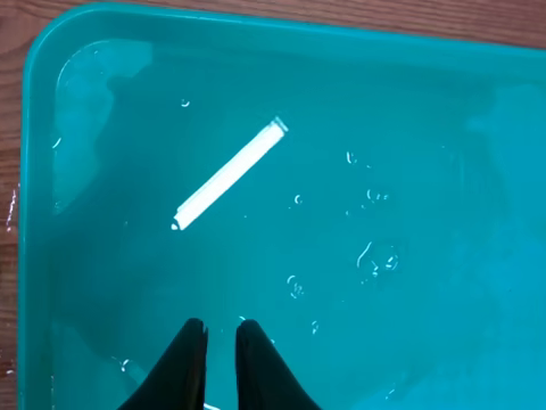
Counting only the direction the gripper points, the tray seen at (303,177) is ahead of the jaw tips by 6.2 inches.
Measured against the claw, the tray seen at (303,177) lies right.
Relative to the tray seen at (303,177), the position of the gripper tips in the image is lower.
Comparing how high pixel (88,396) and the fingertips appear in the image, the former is lower.
